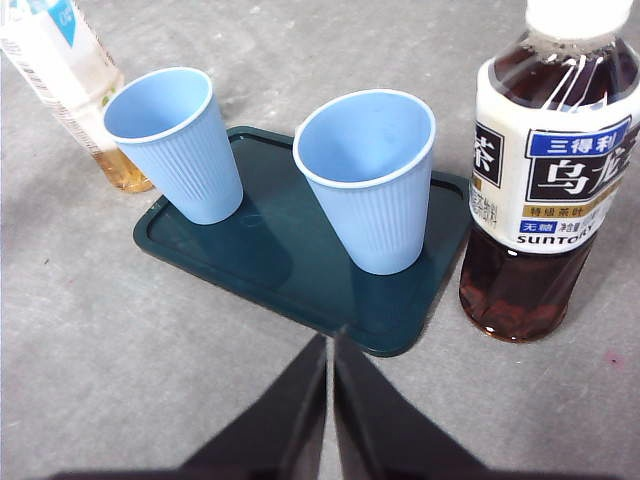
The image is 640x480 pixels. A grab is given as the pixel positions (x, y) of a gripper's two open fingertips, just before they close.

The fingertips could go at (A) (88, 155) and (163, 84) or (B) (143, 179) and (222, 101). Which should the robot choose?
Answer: B

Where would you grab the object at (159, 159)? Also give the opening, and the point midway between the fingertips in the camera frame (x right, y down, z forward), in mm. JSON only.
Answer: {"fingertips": [[120, 162], [227, 106]], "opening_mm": 90, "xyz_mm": [-115, -80, 343]}

